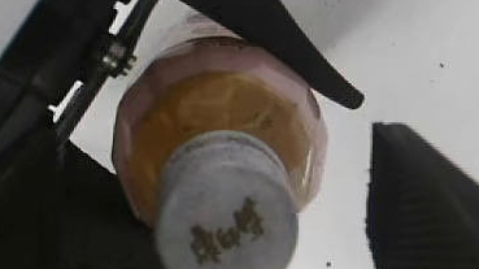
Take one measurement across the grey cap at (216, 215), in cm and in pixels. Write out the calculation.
Actual size ≈ 2.6 cm
Edges: (159, 215), (296, 215)
Apparent size = 296 - 159 = 137 px
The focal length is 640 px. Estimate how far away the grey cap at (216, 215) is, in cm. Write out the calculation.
Depth = focal length * actual size / apparent size = 640 * 2.6 / 137 = 12.1 cm
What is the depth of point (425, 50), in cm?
33.8
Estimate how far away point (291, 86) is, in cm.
17.2
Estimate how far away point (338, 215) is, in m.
0.35
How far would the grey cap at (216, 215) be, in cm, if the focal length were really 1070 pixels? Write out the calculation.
Depth = focal length * actual size / apparent size = 1070 * 2.6 / 137 = 20.3 cm
